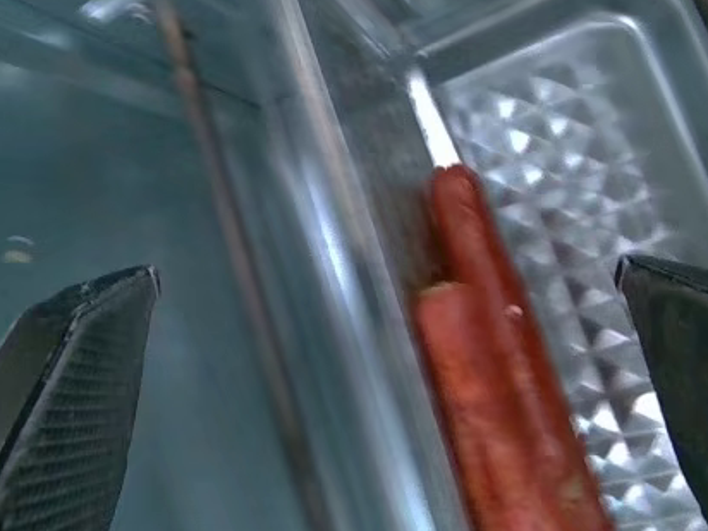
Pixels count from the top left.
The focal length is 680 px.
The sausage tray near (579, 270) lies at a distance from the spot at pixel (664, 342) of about 24.2 centimetres.
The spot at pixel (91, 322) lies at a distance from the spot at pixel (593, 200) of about 29.2 centimetres.
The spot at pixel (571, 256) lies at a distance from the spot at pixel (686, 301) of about 24.7 centimetres.
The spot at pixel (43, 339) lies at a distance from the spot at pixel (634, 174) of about 30.5 centimetres.
